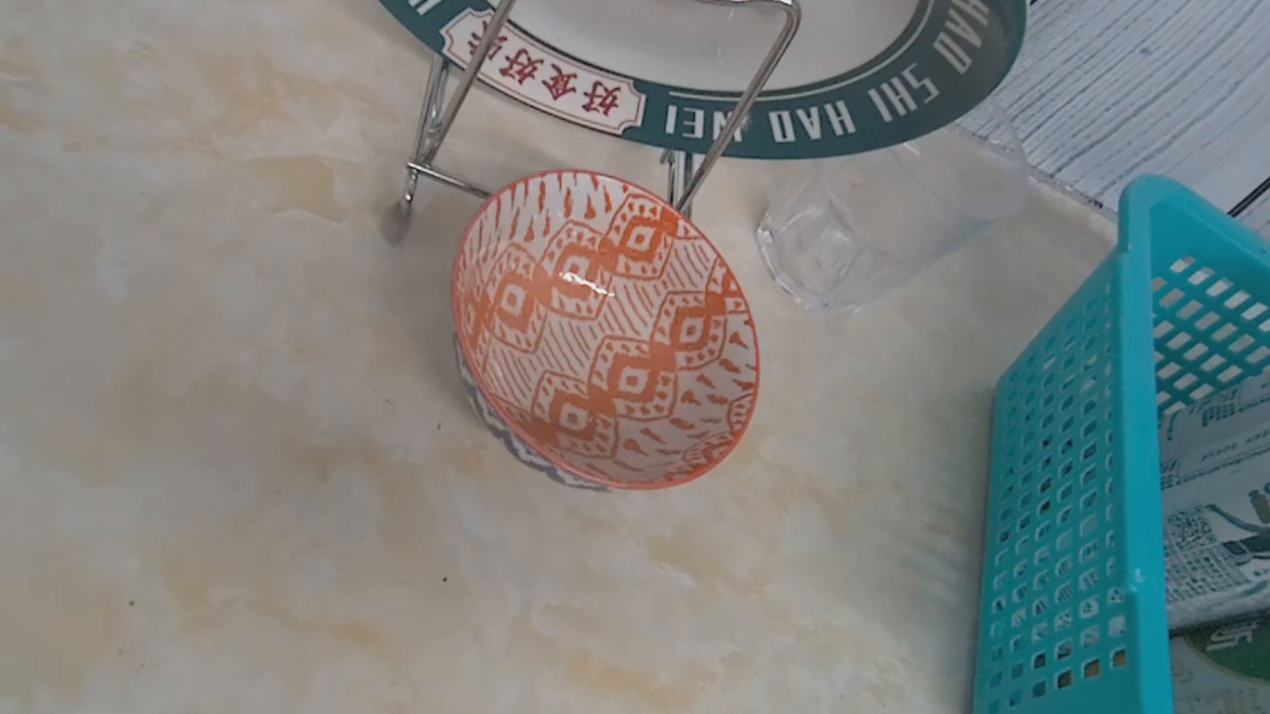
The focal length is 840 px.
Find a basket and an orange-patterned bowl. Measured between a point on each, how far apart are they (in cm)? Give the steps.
Basket: at (1201, 301), depth ~ 39.0 cm
Orange-patterned bowl: at (601, 301), depth ~ 33.6 cm
Offset in the image plane ~ 28.3 cm
Depth offset = 39.0 - 33.6 = 5.4 cm
Distance = sqrt(offset in the image plane**2 + depth offset**2) = sqrt(28.3**2 + 5.4**2) = 28.8 cm
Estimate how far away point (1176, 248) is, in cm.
37.4
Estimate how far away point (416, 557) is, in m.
0.289
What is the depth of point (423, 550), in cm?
29.1
